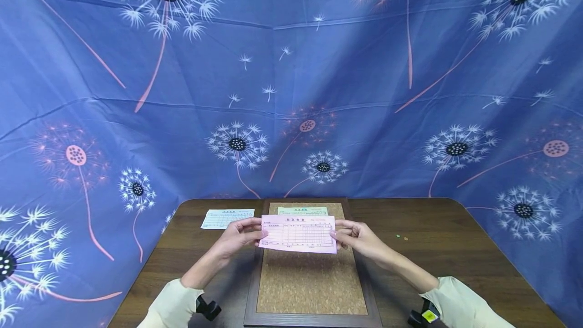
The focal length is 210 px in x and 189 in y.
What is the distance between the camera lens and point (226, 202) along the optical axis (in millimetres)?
806

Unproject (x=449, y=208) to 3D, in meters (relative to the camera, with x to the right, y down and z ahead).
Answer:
(0.567, 0.169, 0.734)

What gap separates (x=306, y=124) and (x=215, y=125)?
23.3cm

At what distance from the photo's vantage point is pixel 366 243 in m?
0.419

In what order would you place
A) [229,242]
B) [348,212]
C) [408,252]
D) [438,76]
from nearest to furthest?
[229,242]
[438,76]
[408,252]
[348,212]

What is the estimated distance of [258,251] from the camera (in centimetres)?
60.6

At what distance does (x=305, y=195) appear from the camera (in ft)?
2.542

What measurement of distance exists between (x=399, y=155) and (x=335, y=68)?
0.370m

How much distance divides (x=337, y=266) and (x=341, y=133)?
0.395 metres

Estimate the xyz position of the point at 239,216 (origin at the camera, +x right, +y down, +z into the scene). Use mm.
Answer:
(-161, 199, 731)

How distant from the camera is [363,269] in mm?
557

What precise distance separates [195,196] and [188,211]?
65mm

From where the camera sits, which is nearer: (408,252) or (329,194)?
(408,252)

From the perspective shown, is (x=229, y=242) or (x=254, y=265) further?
(x=254, y=265)

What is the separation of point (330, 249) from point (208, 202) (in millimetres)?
536

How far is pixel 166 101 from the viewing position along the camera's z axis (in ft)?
1.578

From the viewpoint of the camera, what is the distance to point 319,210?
722 millimetres

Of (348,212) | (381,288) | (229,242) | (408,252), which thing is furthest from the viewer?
(348,212)

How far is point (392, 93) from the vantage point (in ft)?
1.609

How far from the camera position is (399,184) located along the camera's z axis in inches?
29.03

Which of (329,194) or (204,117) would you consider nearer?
(204,117)

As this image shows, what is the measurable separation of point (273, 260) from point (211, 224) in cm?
25.8

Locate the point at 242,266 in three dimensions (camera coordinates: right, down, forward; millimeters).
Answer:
(-119, 308, 575)
